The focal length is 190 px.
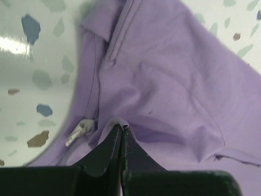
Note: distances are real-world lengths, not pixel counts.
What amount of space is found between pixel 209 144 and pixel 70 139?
192 millimetres

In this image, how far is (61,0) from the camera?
140mm

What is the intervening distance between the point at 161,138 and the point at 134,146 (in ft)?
0.483

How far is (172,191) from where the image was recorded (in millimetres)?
31

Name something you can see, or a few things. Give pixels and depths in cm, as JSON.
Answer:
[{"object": "white label", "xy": [79, 131], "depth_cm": 19.3}]

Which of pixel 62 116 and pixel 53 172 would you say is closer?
pixel 53 172

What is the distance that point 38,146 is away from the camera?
0.646ft

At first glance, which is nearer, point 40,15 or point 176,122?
point 40,15

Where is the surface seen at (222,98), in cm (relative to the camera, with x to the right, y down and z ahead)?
(11.6, 0.0, 23.3)

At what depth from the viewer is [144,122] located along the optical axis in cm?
21.6

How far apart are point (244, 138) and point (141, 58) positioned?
247 mm

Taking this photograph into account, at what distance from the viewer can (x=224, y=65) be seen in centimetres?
20.9

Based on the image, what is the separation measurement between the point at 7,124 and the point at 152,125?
0.147 m

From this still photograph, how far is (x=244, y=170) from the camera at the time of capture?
0.371m

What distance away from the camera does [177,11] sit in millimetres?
152

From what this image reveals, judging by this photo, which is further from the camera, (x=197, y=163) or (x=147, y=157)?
(x=197, y=163)

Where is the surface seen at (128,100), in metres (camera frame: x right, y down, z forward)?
(-0.002, 0.003, 0.196)

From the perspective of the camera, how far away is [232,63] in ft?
0.707
